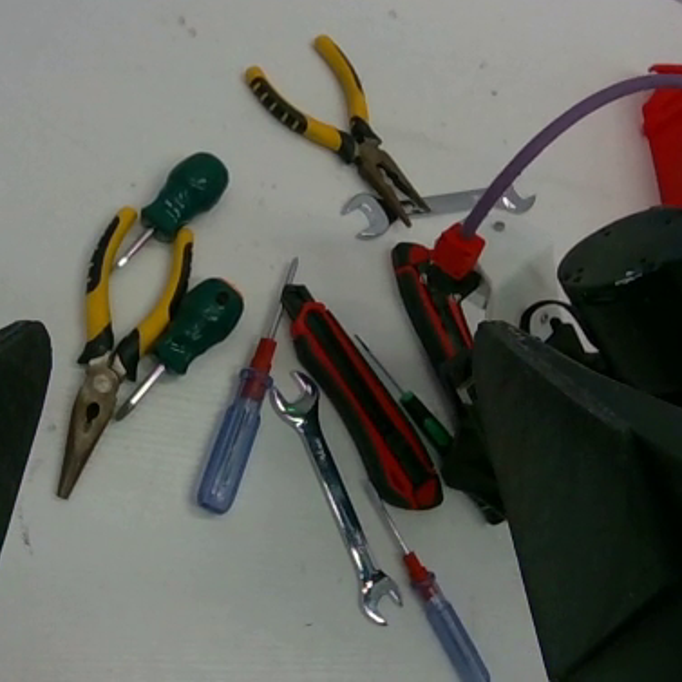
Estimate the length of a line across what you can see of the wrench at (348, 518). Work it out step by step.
Actual size ≈ 12.1 cm
Endpoints: (296, 400), (383, 597)
Apparent size = sqrt((383 - 296)^2 + (597 - 400)^2) = 215 px
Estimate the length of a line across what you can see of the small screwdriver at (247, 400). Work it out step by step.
Actual size ≈ 12.9 cm
Endpoints: (209, 511), (281, 304)
Apparent size = sqrt((281 - 209)^2 + (511 - 304)^2) = 219 px
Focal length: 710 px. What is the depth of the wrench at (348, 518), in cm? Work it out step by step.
Distance from the camera = focal length * actual size / apparent size = 710 * 12.1 / 215 = 40.0 cm
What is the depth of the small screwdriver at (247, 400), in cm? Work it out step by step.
Distance from the camera = focal length * actual size / apparent size = 710 * 12.9 / 219 = 41.8 cm
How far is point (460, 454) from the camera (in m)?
0.407
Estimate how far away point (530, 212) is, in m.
0.553
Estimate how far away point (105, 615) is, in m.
0.347
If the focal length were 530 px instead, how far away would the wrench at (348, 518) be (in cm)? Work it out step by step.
Distance from the camera = focal length * actual size / apparent size = 530 * 12.1 / 215 = 29.8 cm
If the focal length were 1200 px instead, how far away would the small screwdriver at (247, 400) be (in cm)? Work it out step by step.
Distance from the camera = focal length * actual size / apparent size = 1200 * 12.9 / 219 = 70.7 cm
